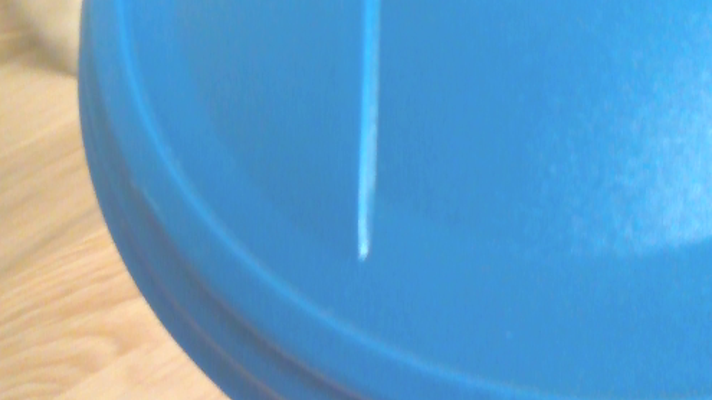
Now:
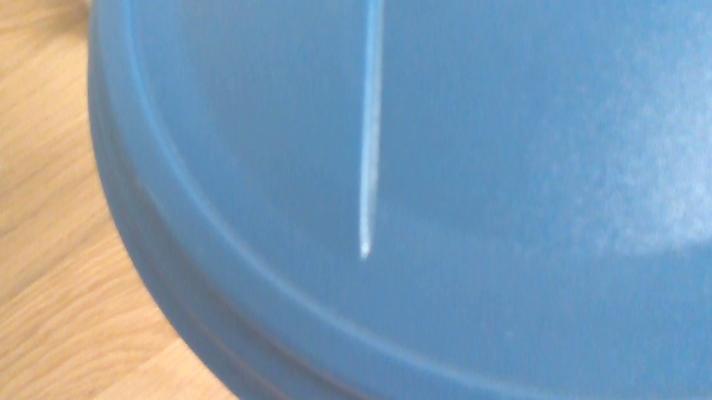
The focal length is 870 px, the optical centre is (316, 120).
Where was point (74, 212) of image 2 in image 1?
[6, 239]
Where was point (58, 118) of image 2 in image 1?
[0, 144]
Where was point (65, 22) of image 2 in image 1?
[17, 49]
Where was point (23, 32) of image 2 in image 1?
out of view
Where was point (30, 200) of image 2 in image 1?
out of view
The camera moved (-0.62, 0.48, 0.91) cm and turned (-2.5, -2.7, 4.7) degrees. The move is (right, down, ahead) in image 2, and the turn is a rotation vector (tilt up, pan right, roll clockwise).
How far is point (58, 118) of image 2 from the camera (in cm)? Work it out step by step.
In image 1: (0, 144)
Lens distortion: small
With the camera's turn undone = (0, 144) rotated by (2.5, 2.7, -4.7) degrees = (47, 130)
Shift in y = 130 − 118 = 12 px
Pixels from centre = 130 − 120 = 10 px
Depth = (focal length × move down − pixels from centre × move ahead) / shift = (870 × 0.48 − 10 × 0.91) / 12 = (417.6 − 9.1) / 12 = 408.5 / 12 = 34.0 cm
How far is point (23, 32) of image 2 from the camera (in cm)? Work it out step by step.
In image 1: out of view, so can't triangulate
Depth ≈ 37.0 cm
